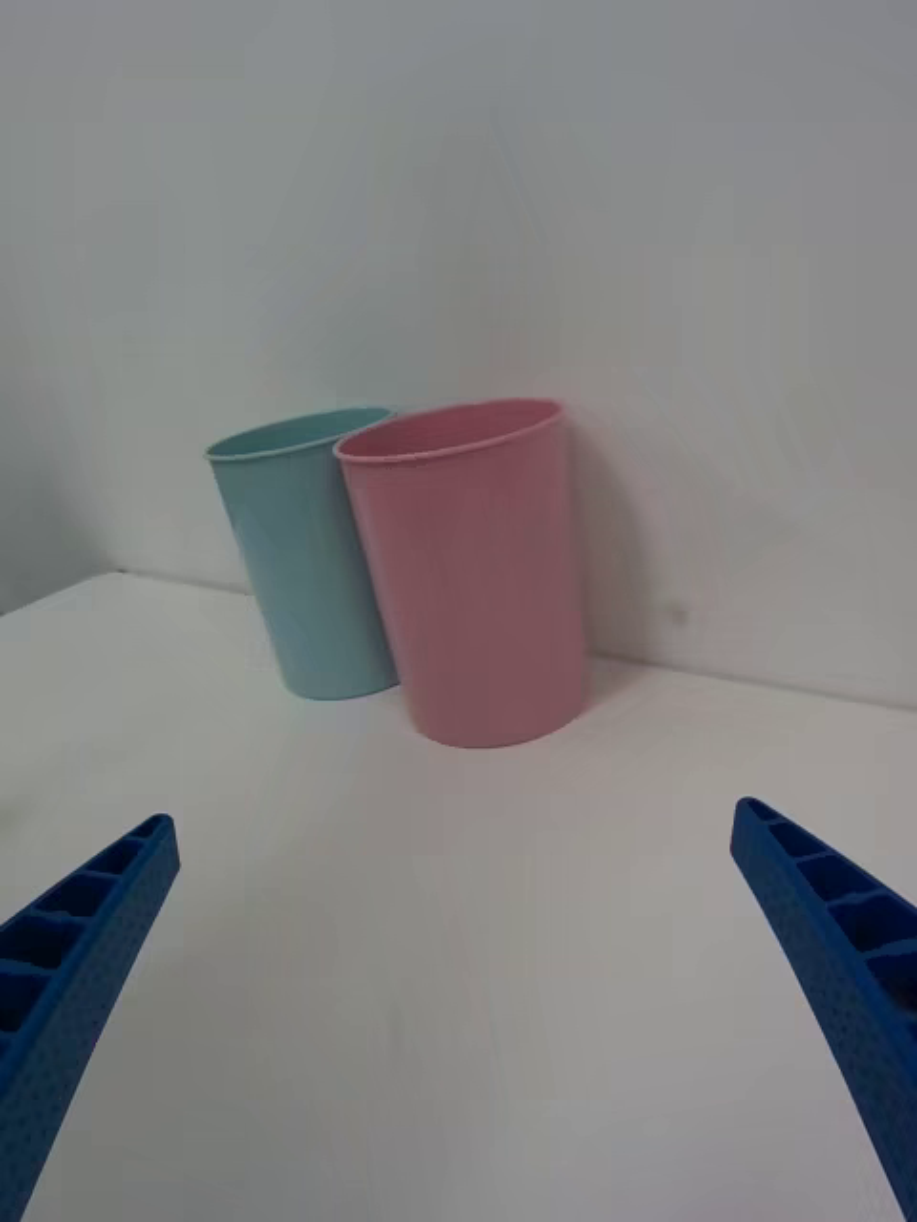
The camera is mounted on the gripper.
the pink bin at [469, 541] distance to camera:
481 mm.
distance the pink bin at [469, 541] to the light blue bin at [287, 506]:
169 mm.
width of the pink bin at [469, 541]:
143 mm.
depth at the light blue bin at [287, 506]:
575 mm.
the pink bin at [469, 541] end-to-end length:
269 mm.
